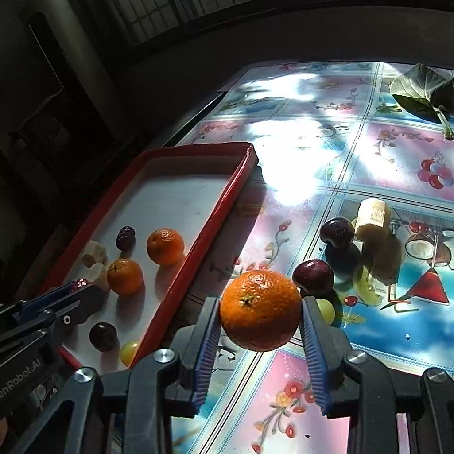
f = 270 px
Question: Tell me the width of the orange @ x=260, y=306 in the real world. Give it in centimetres.
Answer: 3.4

Question: Give me the range from the camera to the orange @ x=260, y=306. Give it in centimetres.
Answer: 10.7

